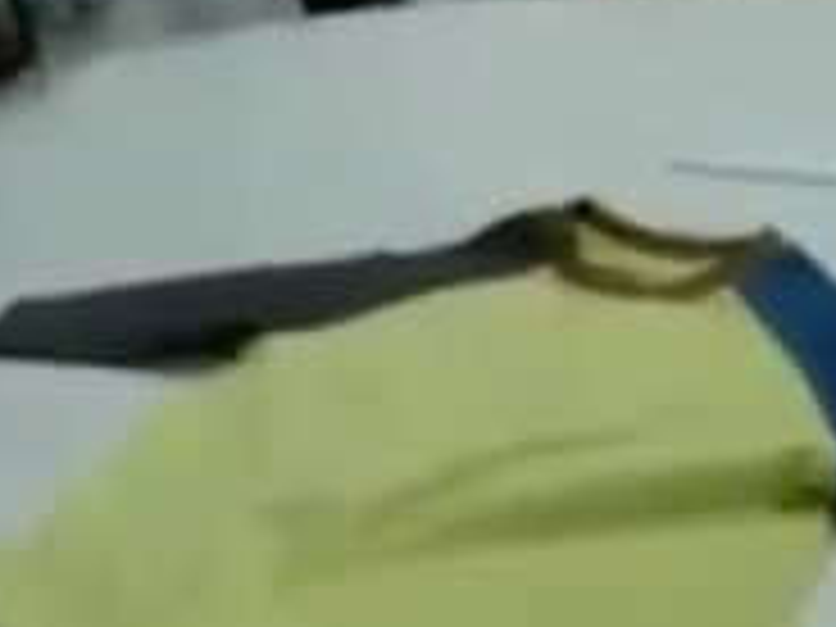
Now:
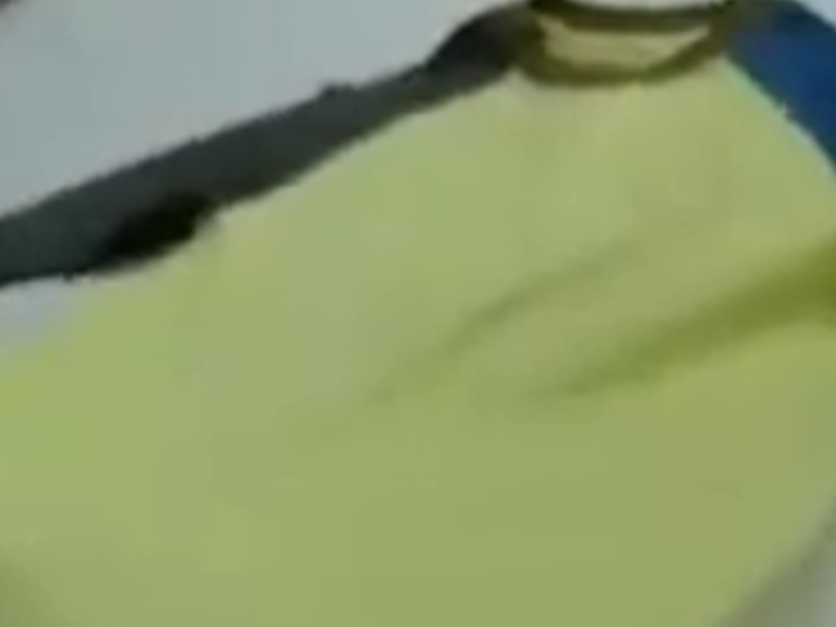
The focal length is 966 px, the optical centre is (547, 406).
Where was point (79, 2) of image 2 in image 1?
[112, 111]
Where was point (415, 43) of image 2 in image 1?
[457, 224]
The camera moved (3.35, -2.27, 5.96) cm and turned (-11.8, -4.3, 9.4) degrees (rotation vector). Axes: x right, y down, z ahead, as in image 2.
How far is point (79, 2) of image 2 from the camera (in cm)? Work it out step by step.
Same point in image 1: (112, 111)
Lens distortion: too large to triangulate
Depth ~ 117.9 cm
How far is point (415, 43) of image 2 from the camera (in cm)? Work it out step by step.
Same point in image 1: (457, 224)
Lens distortion: too large to triangulate
Depth ~ 55.3 cm
